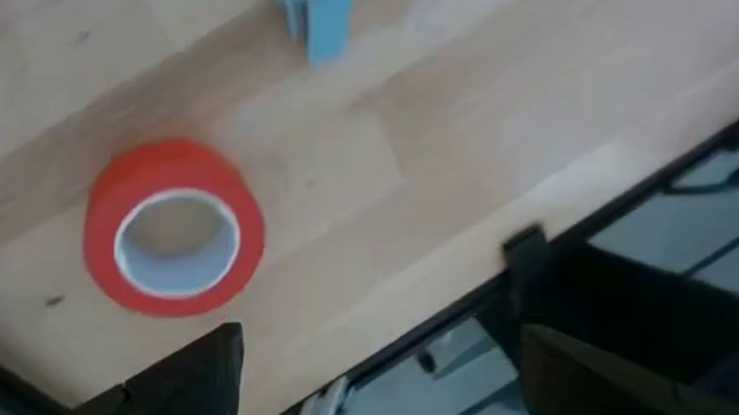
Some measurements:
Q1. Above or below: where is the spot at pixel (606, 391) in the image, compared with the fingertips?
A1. below

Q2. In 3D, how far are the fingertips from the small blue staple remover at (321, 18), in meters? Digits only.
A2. 0.103

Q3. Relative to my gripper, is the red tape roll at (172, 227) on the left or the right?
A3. left

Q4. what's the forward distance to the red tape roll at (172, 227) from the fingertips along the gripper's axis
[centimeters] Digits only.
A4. 8.6

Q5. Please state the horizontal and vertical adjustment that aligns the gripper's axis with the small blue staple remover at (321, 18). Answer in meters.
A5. left 0.014 and up 0.073

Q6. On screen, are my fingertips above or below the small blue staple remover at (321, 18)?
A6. below

